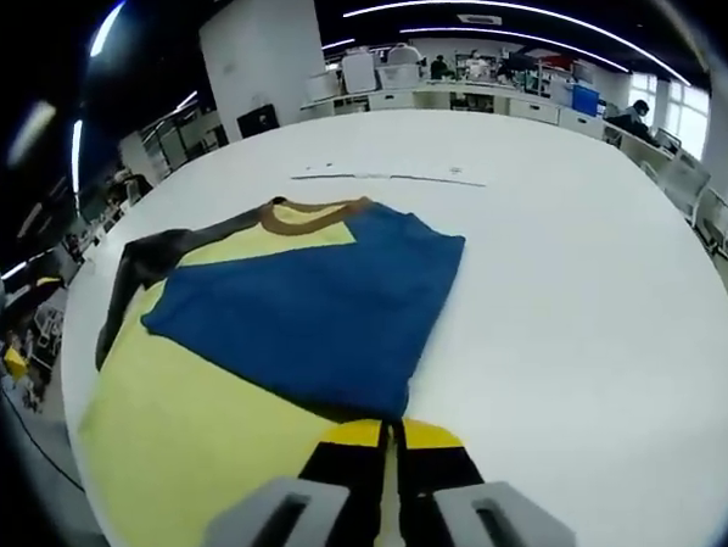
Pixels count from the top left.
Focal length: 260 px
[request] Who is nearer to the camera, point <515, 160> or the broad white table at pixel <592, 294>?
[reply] The broad white table at pixel <592, 294>.
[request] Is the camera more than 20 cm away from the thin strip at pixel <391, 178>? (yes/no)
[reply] Yes.
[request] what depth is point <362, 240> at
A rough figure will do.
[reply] 21 cm.
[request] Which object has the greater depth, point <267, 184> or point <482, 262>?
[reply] Point <267, 184>.
